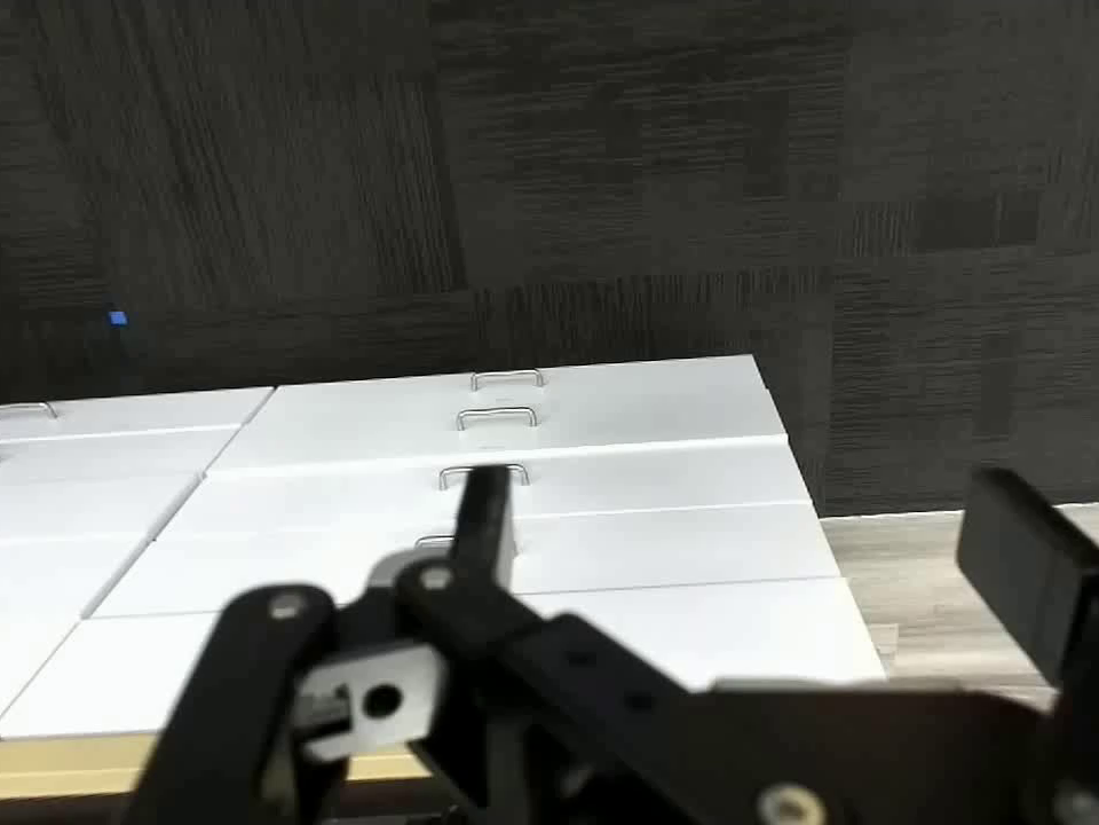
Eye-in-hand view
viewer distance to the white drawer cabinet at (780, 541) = 88.9 centimeters
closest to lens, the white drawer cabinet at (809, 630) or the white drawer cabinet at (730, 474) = The white drawer cabinet at (809, 630)
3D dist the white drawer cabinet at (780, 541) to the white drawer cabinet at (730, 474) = 15.2 centimeters
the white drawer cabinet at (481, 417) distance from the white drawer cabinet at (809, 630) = 61.3 centimeters
